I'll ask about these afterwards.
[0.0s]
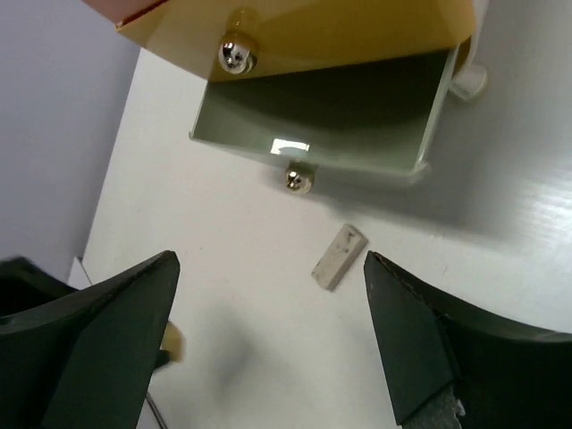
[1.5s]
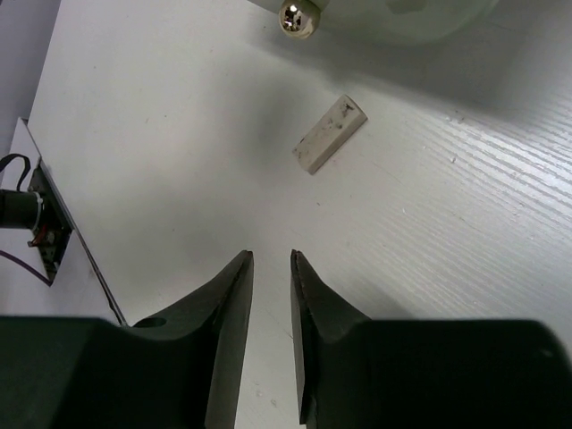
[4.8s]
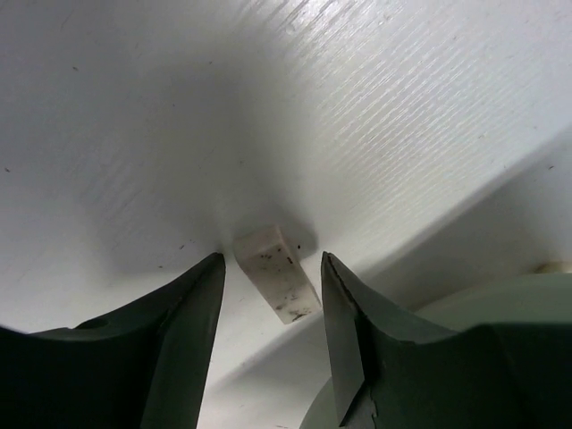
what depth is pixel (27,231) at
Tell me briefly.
The camera is 0.121m from pixel (27,231).
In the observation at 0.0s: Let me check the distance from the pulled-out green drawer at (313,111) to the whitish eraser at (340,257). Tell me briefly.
Roughly 0.117m in a straight line.
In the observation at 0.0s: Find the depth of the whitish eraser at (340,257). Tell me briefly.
Close to 0.276m.
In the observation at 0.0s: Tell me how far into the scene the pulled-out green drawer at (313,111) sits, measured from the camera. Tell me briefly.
It's about 0.215m away.
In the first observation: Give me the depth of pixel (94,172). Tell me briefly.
Depth: 0.825m.
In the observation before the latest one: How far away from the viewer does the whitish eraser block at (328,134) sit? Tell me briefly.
I'd estimate 0.233m.
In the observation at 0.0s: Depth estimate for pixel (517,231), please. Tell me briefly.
Close to 0.202m.
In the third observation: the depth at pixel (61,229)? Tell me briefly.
About 0.124m.
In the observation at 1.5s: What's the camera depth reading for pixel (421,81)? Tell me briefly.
The depth is 0.207m.
